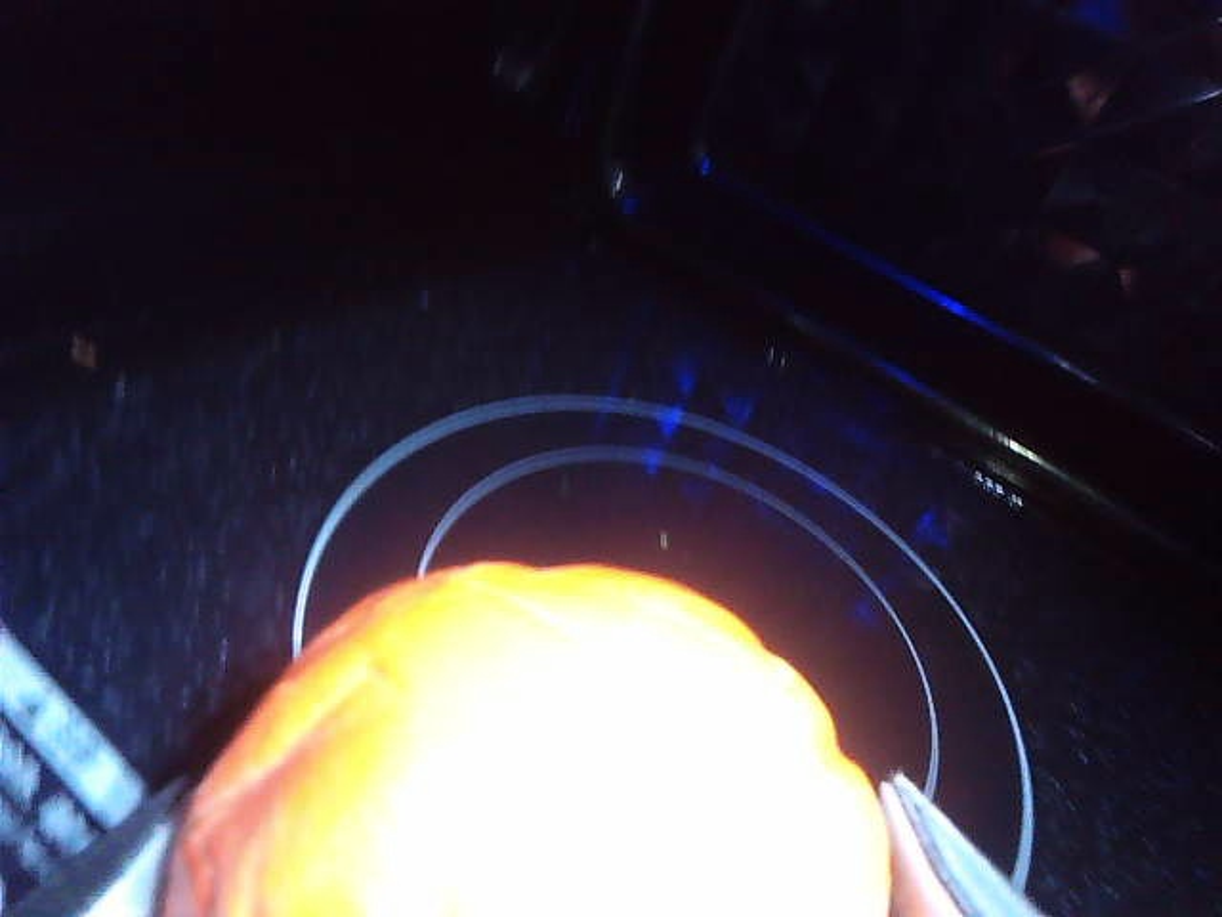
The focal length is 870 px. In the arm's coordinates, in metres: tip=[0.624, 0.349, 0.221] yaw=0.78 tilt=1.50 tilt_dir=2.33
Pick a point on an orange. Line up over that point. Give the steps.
Orange: pixel (552, 726)
Where the gripper would land: (540, 793)
Gap right in the image ≈ -0.004 m
Gap up in the image ≈ -0.009 m (measured in the arm's xy plane; from this camera angle, the point appears above the landing spot)
Image right, in the arm's axes = (cos(yaw), sin(yaw)) = (cos(0.78), sin(0.78)) = (0.711, 0.703)
Image up, in the arm's axes = (-sin(yaw), cos(yaw)) = (-0.703, 0.711)
Move = gap right × image right + gap up × image up = -0.004 × (0.711, 0.703) + (-0.009) × (-0.703, 0.711) = (0.003, -0.009) m
New position = tip + move = (0.624, 0.349) + (0.003, -0.009) = (0.627, 0.340) m
Distance to move = √(0.003² + (-0.009)²) = 0.009 m
Lined up to begin with (within 0.02 m)? 0.009 < 0.02, so yes
